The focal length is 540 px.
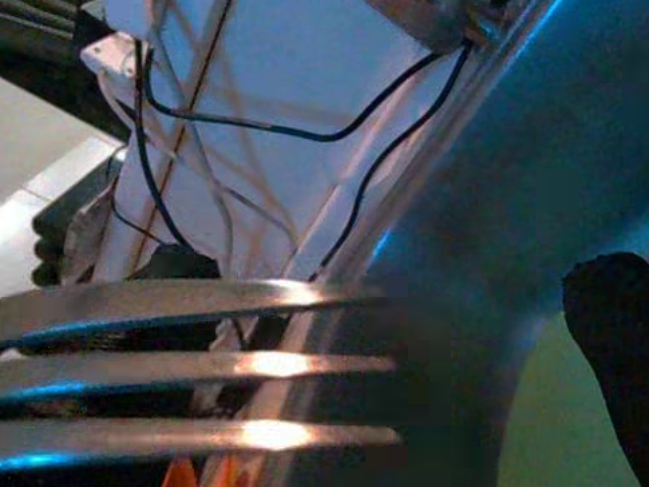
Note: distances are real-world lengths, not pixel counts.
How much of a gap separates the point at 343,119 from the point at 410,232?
0.14 meters

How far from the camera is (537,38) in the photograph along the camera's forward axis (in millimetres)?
296

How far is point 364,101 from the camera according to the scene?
45.3cm

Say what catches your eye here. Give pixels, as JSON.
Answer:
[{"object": "fork", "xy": [178, 442]}]

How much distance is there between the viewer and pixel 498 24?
33.5 cm

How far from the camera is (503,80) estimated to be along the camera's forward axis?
316mm

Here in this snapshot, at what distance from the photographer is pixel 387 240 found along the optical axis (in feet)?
1.31

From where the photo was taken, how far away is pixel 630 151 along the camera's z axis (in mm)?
307

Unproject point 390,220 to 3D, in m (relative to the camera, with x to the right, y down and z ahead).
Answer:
(0.050, -0.018, 0.397)

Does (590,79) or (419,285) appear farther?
(419,285)

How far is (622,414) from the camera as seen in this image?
0.08 metres

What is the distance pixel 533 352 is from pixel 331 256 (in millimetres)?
229

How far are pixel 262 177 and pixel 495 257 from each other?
25.6 cm

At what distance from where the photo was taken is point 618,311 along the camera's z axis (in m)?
0.08

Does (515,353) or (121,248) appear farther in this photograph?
(121,248)

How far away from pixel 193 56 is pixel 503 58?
0.863 feet

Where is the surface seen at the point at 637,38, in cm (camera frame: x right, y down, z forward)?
(17.2, -11.3, 27.3)

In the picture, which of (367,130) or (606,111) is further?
(367,130)
